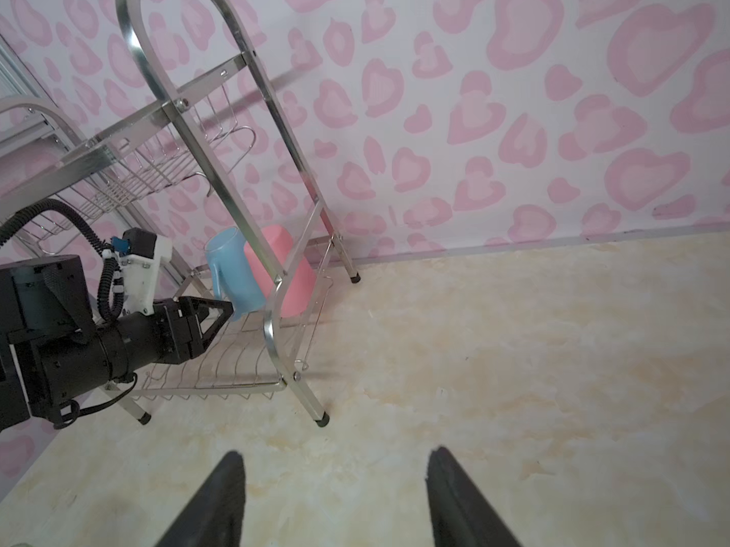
In a per-half count of items, which half's total, left or right, does the light-blue mug not add to? Answer: right
Which direction of camera yaw, left or right, would bring the light-blue mug closer to the middle of the image? Answer: left
